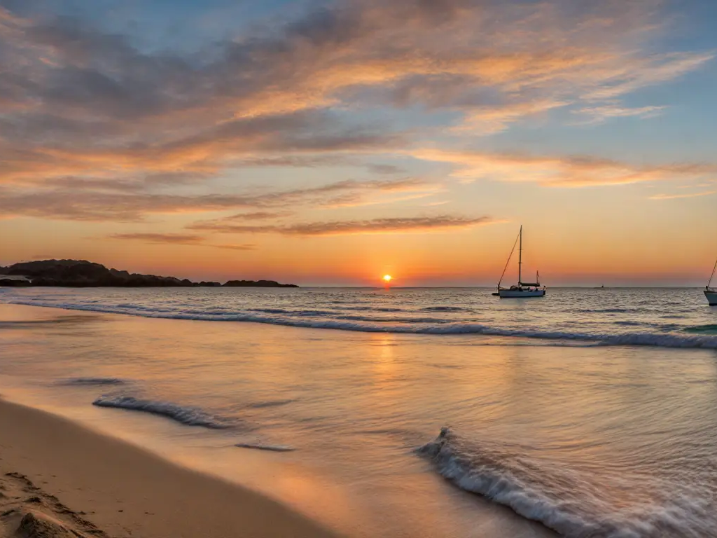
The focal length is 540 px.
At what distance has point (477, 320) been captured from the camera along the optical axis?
3282 centimetres

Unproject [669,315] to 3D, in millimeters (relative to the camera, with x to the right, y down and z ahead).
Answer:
(23595, 3572, 41430)

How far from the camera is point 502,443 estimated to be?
6.54m

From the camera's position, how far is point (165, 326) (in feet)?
83.4

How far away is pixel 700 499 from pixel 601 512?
3.67ft

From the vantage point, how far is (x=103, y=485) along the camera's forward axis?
474cm

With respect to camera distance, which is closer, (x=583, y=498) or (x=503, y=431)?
(x=583, y=498)

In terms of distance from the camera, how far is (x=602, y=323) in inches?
1260

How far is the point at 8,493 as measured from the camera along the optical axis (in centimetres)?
414

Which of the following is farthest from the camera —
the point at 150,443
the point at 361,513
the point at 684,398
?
the point at 684,398

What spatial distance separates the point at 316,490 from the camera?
5008mm

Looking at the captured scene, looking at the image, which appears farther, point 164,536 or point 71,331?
point 71,331

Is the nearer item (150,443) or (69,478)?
(69,478)

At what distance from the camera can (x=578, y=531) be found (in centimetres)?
426

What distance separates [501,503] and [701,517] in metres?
1.60

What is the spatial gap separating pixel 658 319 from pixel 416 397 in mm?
33147

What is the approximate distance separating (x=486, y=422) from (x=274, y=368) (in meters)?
6.17

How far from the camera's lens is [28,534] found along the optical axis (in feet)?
11.1

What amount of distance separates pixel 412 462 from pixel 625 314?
40.3 metres

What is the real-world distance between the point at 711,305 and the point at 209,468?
62469 millimetres

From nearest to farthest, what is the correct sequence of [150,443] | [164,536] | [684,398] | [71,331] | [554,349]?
[164,536]
[150,443]
[684,398]
[554,349]
[71,331]

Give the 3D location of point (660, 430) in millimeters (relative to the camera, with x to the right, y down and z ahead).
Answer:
(4072, 2184, 7344)

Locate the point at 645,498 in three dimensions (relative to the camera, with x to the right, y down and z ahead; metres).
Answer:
(2.56, 2.06, 4.87)
